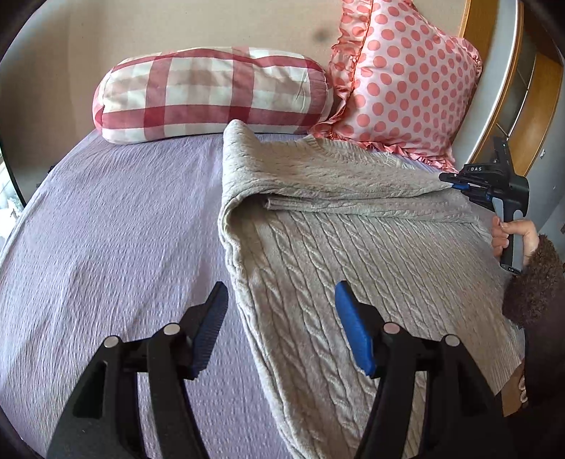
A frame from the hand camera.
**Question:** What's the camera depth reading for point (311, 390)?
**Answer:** approximately 11.8 cm

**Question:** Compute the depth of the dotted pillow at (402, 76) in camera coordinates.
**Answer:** approximately 33.4 cm

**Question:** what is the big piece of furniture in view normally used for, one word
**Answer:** sleeping

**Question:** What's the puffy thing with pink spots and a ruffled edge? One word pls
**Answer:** pillow

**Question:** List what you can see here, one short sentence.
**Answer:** A lilac bed with a checked pillow, a dotted pillow and a grey cable-knit cloth, plus black grippers and a hand holding a black gripper device.

